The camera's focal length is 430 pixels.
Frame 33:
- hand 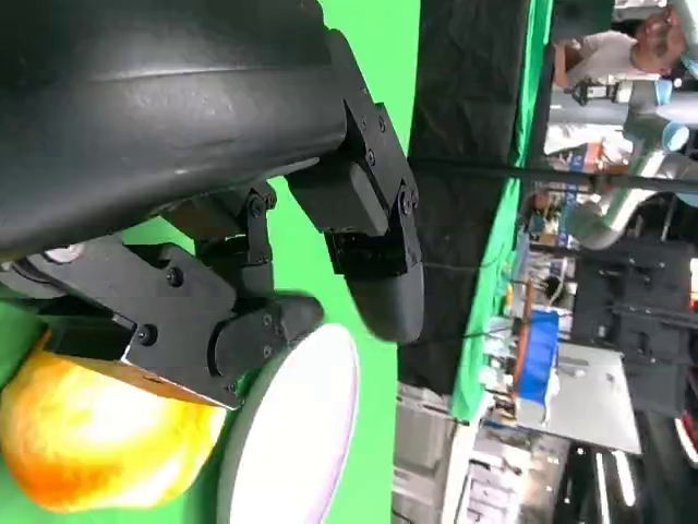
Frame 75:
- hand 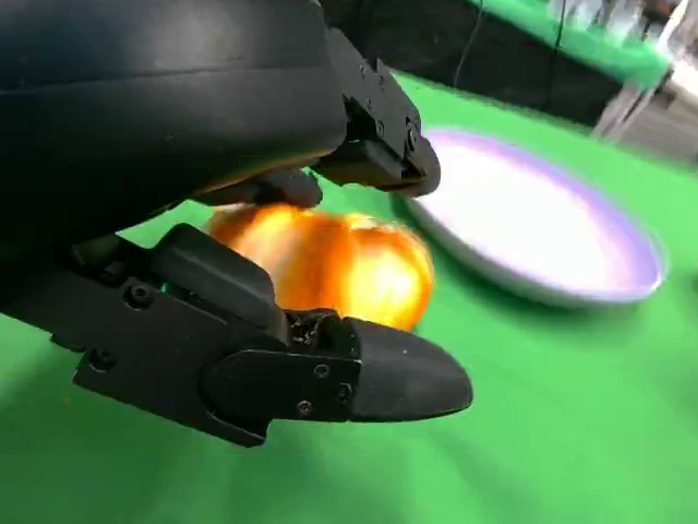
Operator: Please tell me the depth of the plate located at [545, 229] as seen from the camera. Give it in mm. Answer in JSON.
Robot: {"value_mm": 328}
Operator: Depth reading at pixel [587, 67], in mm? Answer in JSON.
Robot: {"value_mm": 909}
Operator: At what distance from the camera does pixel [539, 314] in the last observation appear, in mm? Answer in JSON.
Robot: {"value_mm": 246}
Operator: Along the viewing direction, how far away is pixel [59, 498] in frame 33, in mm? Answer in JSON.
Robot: {"value_mm": 139}
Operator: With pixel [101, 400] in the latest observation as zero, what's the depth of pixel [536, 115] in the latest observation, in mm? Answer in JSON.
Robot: {"value_mm": 840}
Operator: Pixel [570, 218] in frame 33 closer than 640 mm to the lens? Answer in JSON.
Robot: {"value": false}
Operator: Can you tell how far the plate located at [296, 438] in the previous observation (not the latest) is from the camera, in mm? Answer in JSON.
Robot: {"value_mm": 360}
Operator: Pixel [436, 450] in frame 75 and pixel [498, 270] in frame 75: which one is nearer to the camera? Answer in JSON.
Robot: {"value": "pixel [436, 450] in frame 75"}
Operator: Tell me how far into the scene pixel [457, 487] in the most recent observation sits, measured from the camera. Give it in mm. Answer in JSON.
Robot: {"value_mm": 154}
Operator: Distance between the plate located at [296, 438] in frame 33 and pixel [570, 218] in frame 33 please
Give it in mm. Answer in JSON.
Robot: {"value_mm": 1457}
